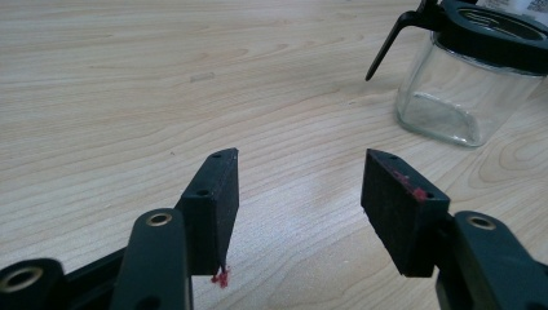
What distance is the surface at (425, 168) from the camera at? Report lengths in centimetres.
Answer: 19.8 centimetres.
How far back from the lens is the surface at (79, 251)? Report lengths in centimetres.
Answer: 12.6 centimetres.
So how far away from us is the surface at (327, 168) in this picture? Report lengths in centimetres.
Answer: 18.5 centimetres.
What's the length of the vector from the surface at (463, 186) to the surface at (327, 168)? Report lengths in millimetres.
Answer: 95 millimetres.
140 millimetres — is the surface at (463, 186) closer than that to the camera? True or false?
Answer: False.
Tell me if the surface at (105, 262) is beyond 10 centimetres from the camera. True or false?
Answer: False.
